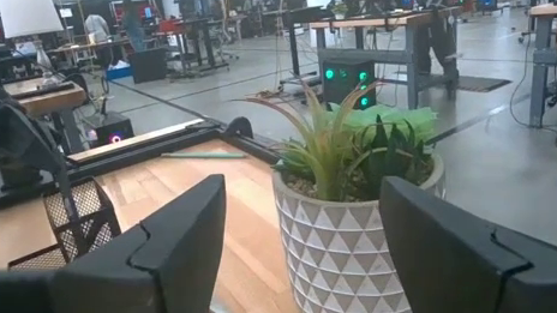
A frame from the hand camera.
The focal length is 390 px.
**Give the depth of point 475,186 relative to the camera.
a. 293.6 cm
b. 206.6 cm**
b. 206.6 cm

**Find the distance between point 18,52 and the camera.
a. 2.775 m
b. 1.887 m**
b. 1.887 m

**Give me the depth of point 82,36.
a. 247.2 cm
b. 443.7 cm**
b. 443.7 cm

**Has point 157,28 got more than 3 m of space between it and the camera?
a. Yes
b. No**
a. Yes

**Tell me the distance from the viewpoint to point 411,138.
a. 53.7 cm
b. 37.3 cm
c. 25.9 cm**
c. 25.9 cm

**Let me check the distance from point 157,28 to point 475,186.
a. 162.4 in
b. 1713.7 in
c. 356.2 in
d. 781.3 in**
a. 162.4 in

